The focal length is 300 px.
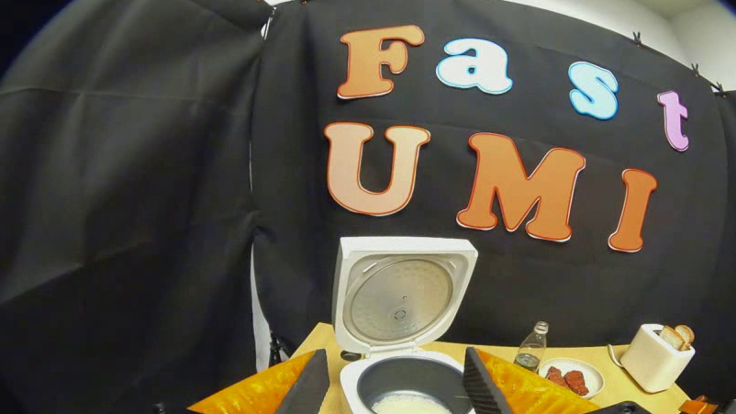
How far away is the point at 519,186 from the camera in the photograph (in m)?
0.709

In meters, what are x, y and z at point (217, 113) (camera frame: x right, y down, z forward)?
(-0.446, -0.319, 0.744)

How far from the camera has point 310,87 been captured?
841 mm

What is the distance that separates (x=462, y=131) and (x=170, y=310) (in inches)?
37.16

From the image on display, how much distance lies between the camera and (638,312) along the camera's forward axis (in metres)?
0.622

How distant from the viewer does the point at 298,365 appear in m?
0.118

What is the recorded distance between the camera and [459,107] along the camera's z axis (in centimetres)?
73.3

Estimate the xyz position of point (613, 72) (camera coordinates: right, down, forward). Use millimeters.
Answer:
(752, -525, 592)

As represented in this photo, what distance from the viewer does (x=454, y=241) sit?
0.434 metres

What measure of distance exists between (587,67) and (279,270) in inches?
50.18

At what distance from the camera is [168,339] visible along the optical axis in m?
0.566

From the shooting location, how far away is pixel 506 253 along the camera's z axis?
2.424 feet

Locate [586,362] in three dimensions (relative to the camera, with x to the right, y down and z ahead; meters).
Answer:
(0.631, 0.500, 0.559)

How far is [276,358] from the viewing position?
106.6 centimetres

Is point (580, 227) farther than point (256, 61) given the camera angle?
No

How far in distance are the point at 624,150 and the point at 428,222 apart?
2.203 ft

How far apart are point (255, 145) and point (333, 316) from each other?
28.82 inches

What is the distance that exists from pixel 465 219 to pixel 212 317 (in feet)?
2.689

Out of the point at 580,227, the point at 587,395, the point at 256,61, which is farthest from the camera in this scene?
the point at 256,61

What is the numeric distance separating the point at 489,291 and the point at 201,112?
100.3 cm

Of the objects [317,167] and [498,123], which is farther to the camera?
[317,167]

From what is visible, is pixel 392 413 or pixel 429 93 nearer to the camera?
pixel 392 413

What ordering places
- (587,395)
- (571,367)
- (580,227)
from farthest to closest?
(580,227), (571,367), (587,395)
